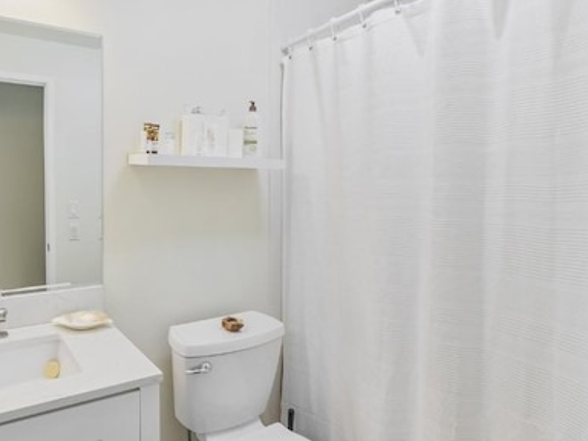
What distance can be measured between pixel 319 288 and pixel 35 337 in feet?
3.39

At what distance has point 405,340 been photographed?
1.45 meters

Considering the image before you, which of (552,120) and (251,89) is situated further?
(251,89)

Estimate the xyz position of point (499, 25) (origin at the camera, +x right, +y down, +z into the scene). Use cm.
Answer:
(54, -53, 121)

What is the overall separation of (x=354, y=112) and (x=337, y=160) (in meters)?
0.19

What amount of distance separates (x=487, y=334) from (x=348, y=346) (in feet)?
1.62

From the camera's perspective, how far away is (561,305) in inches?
45.3

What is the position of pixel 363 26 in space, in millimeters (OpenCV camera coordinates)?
(234, -689, 1494)

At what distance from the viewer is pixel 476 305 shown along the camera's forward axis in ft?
4.30

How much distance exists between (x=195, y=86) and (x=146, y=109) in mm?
235

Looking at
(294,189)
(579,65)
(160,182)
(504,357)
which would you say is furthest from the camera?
(294,189)

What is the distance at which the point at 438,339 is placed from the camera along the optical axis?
4.44ft

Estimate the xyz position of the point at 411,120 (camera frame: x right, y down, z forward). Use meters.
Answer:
(0.36, -0.33, 1.40)

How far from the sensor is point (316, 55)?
167cm

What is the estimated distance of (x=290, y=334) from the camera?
186 centimetres

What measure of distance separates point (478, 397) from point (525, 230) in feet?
1.61

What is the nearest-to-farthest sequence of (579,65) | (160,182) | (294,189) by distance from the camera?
(579,65) → (160,182) → (294,189)

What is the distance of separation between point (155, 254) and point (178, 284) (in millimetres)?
154

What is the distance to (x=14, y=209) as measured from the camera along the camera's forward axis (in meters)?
1.23

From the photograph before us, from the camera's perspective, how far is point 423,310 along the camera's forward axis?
54.7 inches

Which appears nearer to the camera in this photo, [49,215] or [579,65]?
[579,65]

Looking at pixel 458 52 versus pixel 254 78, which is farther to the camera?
pixel 254 78

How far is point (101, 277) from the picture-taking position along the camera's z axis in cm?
139
